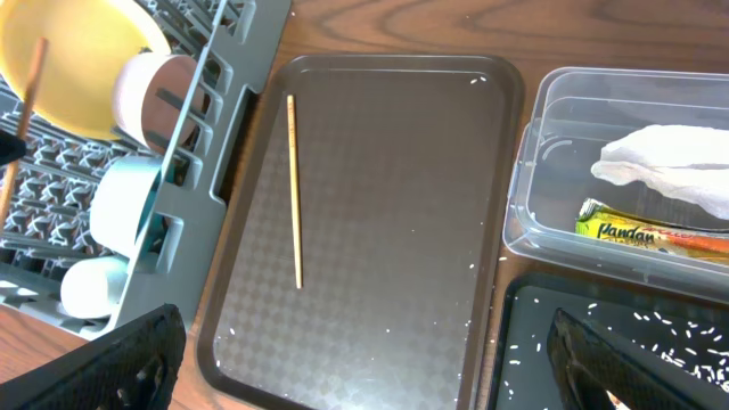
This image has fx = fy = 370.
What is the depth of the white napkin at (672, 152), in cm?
29.1
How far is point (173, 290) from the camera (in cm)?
40.4
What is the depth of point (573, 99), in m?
0.300
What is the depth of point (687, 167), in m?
0.296
